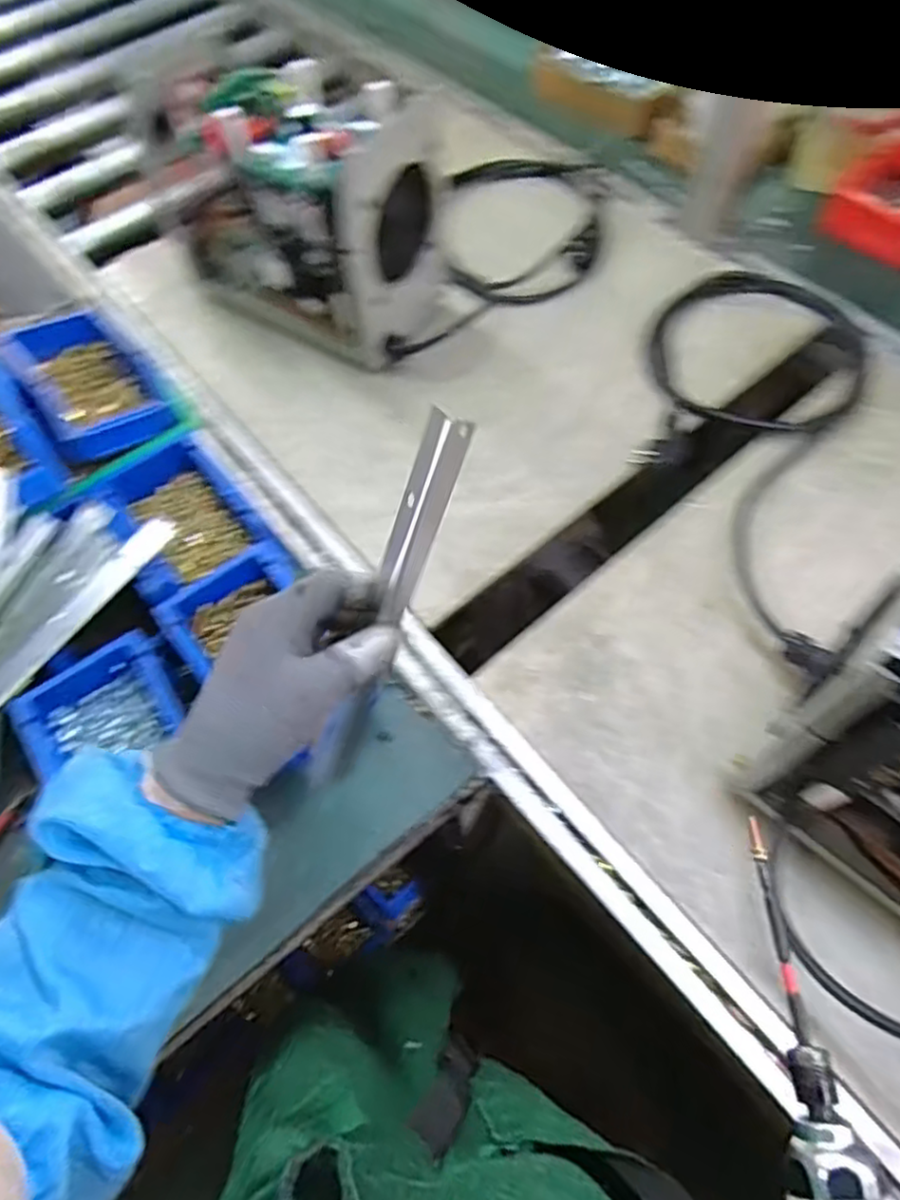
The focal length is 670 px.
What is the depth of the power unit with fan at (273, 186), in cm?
72.2
